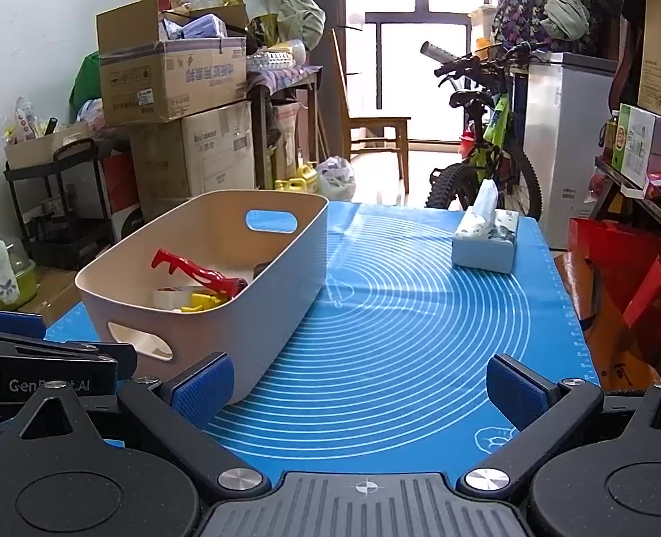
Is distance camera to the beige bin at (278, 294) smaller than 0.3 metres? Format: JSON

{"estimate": false}

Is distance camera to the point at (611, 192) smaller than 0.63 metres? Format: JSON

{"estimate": false}

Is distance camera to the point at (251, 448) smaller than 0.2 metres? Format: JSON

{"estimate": false}

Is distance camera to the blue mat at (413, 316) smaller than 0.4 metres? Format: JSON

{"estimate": false}

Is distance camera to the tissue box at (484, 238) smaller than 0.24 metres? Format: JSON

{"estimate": false}

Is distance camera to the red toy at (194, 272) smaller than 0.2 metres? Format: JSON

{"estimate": false}

